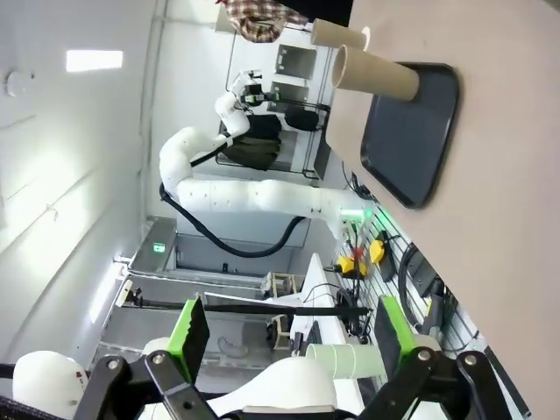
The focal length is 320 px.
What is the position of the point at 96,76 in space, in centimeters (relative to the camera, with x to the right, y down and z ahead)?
(-168.0, -123.0, 238.6)

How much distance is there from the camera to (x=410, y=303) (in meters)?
0.731

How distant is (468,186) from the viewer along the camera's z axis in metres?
0.392

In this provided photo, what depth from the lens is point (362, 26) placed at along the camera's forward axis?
0.863 meters

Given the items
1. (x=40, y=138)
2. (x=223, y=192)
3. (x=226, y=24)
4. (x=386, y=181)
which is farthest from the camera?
(x=226, y=24)

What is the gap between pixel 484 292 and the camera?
1.095 ft

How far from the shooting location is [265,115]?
4059 mm

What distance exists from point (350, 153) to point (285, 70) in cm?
356.0

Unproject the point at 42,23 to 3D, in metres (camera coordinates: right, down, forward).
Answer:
(-1.591, -1.262, 1.406)

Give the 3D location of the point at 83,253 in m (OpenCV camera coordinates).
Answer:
(-1.911, 0.417, 2.648)

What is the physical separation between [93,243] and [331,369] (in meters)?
2.999

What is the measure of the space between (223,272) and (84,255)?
9.078 ft

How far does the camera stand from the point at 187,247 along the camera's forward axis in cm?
495.6

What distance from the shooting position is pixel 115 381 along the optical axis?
0.082 meters

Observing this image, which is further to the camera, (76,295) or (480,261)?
(76,295)

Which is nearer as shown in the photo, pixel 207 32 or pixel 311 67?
pixel 207 32

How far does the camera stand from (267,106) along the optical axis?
4.138 m

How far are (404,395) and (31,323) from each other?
2643 millimetres

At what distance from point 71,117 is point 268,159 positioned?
2.498 metres

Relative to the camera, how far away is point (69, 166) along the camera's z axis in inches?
86.77

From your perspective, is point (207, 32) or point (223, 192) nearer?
point (223, 192)

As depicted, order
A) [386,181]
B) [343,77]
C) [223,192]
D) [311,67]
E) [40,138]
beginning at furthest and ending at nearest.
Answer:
1. [311,67]
2. [40,138]
3. [223,192]
4. [386,181]
5. [343,77]

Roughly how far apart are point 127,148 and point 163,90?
1.022 meters
